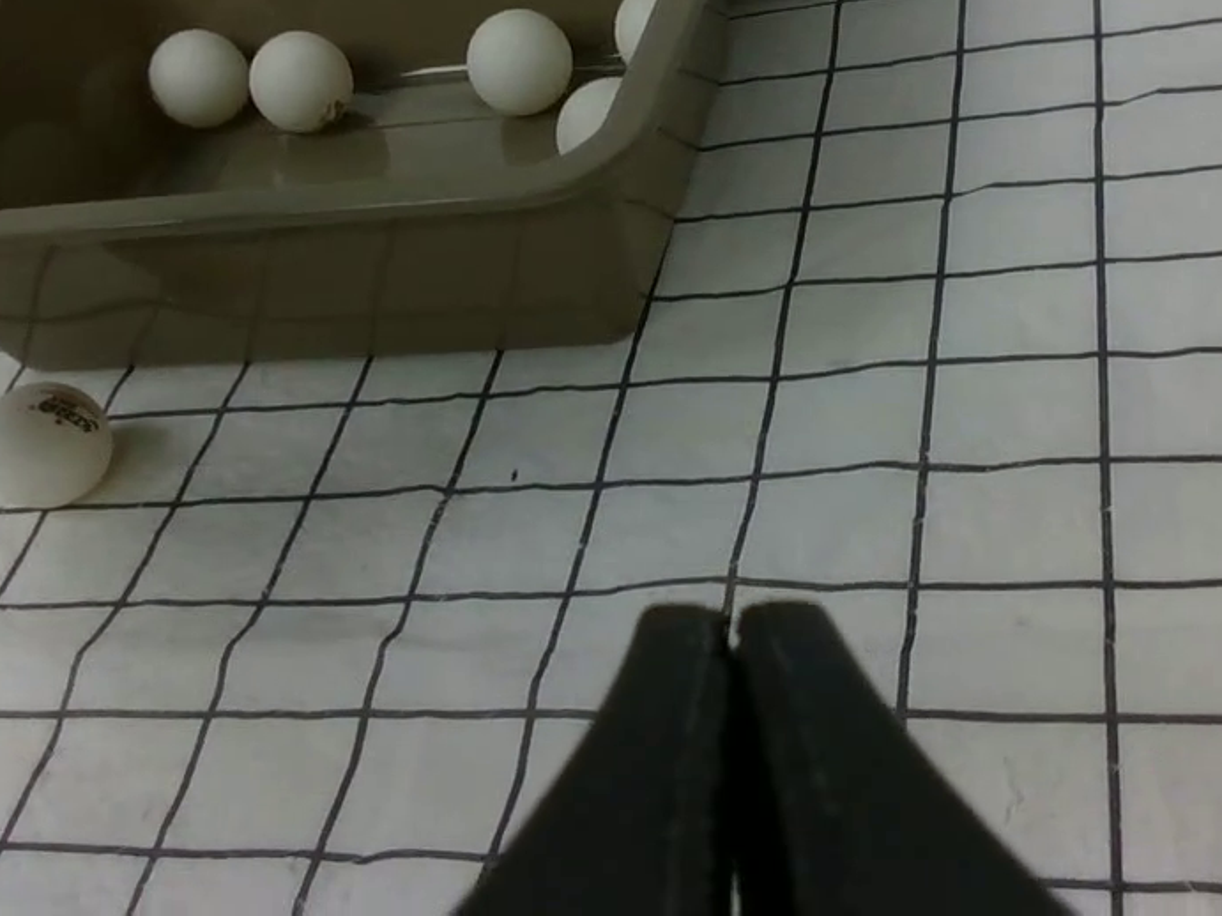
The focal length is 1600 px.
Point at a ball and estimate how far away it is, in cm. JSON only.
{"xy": [515, 55], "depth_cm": 59.5}
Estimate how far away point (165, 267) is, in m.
0.504
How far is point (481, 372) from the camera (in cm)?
51.9
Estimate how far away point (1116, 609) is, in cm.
38.9
